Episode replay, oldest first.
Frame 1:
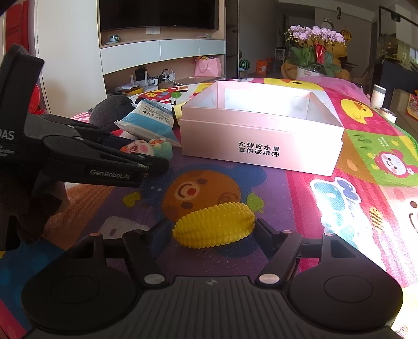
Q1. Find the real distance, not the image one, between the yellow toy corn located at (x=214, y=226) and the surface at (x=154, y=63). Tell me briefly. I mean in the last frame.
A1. roughly 206.5 centimeters

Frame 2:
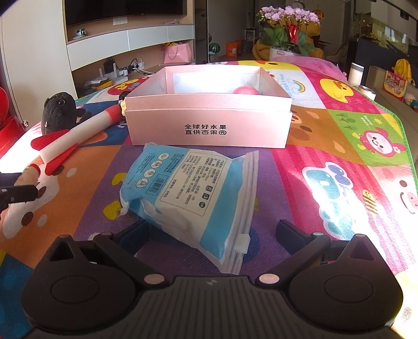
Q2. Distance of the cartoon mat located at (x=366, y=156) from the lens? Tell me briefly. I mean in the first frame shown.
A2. 30.9 centimeters from the camera.

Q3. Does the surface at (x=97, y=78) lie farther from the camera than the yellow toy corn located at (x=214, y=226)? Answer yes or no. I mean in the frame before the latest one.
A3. Yes

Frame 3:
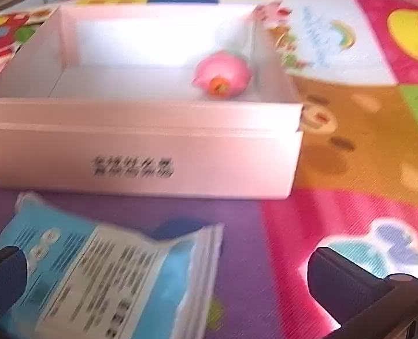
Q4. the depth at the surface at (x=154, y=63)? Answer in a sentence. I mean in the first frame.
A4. Its depth is about 170.4 centimeters.

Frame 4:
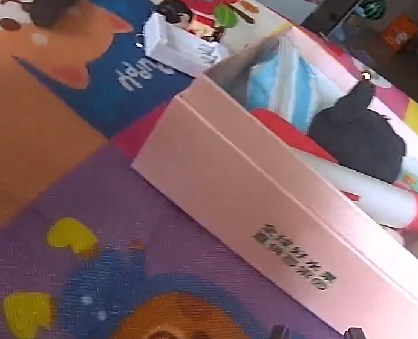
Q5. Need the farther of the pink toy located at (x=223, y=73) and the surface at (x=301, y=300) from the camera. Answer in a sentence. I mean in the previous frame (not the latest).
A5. The pink toy located at (x=223, y=73), it's more distant.

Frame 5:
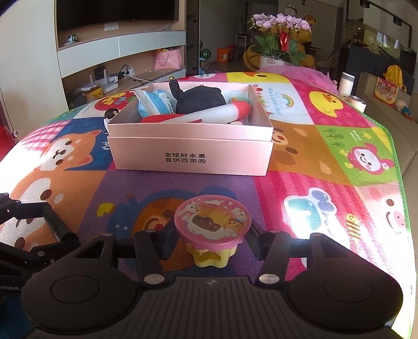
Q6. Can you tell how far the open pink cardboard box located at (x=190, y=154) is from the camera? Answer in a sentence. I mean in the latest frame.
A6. I'd say 22.2 centimeters.

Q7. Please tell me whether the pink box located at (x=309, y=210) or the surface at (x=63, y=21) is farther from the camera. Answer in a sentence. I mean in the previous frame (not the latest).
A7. I think the surface at (x=63, y=21).

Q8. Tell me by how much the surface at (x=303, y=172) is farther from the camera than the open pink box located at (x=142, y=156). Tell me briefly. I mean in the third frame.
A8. Approximately 4.7 centimeters.

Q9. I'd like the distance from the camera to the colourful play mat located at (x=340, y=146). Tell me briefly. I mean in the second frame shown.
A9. Depth: 28.7 centimeters.

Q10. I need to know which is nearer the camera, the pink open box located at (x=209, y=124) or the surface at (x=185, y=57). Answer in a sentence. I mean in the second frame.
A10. The pink open box located at (x=209, y=124) is closer to the camera.

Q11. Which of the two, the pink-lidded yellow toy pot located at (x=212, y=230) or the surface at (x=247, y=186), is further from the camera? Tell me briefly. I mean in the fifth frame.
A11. The surface at (x=247, y=186).

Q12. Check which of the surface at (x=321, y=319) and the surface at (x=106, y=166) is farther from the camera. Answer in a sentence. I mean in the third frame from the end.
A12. It would be the surface at (x=106, y=166).

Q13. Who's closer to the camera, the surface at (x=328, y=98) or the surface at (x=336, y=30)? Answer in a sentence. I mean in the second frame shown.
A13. The surface at (x=328, y=98) is in front.

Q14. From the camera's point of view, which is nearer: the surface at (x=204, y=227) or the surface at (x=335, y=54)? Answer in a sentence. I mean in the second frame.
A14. The surface at (x=204, y=227) is closer.

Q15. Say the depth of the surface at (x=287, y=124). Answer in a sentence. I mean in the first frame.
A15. Its depth is about 19.7 centimeters.

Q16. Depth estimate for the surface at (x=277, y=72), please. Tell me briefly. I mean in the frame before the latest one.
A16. About 26.9 centimeters from the camera.

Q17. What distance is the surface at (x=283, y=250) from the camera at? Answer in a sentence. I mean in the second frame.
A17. It's 13.6 centimeters away.

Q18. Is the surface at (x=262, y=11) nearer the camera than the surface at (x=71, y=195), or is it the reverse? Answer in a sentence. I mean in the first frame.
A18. Pretty sure it's the surface at (x=71, y=195).

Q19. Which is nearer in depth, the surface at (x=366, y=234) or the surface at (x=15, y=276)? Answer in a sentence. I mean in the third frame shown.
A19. The surface at (x=15, y=276) is nearer the lens.

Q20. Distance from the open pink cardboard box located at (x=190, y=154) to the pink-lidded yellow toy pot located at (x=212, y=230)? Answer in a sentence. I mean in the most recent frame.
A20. It's about 12.8 centimeters.

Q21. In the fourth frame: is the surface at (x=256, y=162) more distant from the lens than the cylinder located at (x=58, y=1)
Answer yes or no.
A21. No

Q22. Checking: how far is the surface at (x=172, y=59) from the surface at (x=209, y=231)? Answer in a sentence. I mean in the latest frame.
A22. I'd say 238.6 centimeters.

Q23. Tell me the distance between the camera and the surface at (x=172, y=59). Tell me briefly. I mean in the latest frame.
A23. Maybe 198.1 centimeters.

